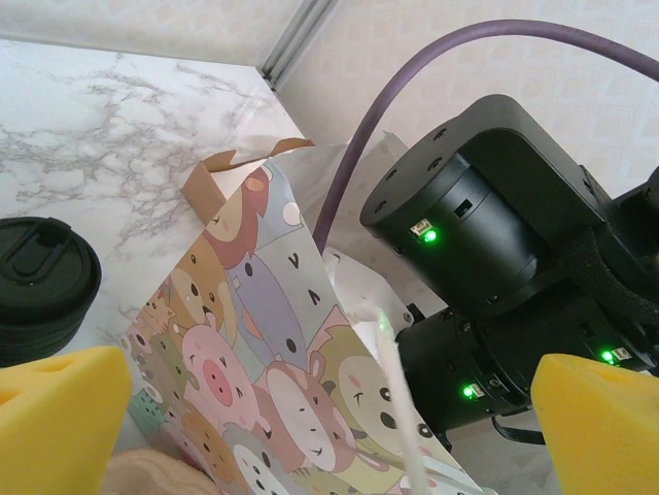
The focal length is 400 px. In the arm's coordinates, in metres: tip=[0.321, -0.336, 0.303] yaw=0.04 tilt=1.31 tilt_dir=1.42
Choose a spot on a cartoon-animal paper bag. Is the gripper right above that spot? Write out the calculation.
Cartoon-animal paper bag: at (293, 427)
Spot straight below the gripper: below the image
Gap right in the image: about 0.045 m
Gap up in the image: about 0.019 m
Image right, in the arm's axes = (cos(yaw), sin(yaw)) = (cos(0.04), sin(0.04)) = (0.999, 0.040)
Image up, in the arm's axes = (-sin(yaw), cos(yaw)) = (-0.040, 0.999)
Move = gap right * image right + gap up * image up = 0.045 * (0.999, 0.040) + 0.019 * (-0.040, 0.999) = (0.044, 0.021) m
Goal = tip + move = (0.321, -0.336) + (0.044, 0.021) = (0.365, -0.315) m
Distance to move = sqrt(0.044^2 + 0.021^2) = 0.049 m
Lined up (within 0.02 m)? 0.049 >= 0.02, so no
